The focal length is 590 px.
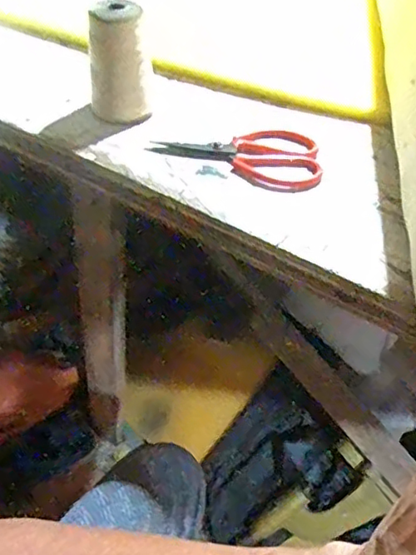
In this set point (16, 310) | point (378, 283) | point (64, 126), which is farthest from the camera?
point (16, 310)

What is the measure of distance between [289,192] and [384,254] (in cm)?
12.1

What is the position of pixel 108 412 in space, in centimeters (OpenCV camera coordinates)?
(-18.5, 25.2, 110.9)

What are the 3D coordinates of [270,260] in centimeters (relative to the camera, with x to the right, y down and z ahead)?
(6.4, -1.8, 59.4)

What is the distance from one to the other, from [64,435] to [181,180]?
0.703m

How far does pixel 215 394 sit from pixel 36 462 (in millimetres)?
375

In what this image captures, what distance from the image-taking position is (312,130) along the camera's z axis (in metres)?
0.732

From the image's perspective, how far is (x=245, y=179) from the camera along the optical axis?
0.644 metres

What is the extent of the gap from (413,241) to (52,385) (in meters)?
0.780

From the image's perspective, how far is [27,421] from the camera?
1140 millimetres

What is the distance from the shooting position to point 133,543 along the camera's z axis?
0.314 meters

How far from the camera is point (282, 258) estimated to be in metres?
0.584

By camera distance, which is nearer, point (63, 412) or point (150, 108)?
point (150, 108)

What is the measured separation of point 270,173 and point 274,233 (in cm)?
8.9

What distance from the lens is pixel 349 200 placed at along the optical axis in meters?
0.634

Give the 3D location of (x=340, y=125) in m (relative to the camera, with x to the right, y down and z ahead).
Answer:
(0.167, -0.191, 0.745)

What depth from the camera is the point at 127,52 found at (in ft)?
2.099

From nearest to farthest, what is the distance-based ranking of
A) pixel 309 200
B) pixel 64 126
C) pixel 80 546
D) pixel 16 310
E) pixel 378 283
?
pixel 80 546 < pixel 378 283 < pixel 309 200 < pixel 64 126 < pixel 16 310

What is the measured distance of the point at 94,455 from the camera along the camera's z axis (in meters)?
1.163

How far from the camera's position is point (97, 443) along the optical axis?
115.3cm

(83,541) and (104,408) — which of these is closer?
(83,541)

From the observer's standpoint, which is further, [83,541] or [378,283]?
[378,283]

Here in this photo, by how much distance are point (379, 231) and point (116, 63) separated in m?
0.333
